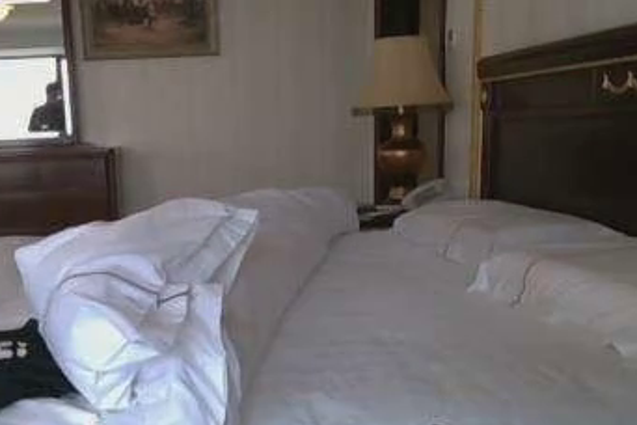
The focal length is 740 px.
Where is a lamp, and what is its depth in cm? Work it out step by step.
Pixel: (401, 79)
Opposite edges: (383, 172), (422, 37)
Size in the image = √((422 - 383)² + (172 - 37)²) = 141 px
Physical size ≈ 57.6 cm
Distance from the camera = focal length × physical size / size in the image = 740 × 57.6 / 141 = 302.3 cm
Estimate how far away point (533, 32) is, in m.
2.418
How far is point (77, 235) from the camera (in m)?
1.227
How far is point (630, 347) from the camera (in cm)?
117.1
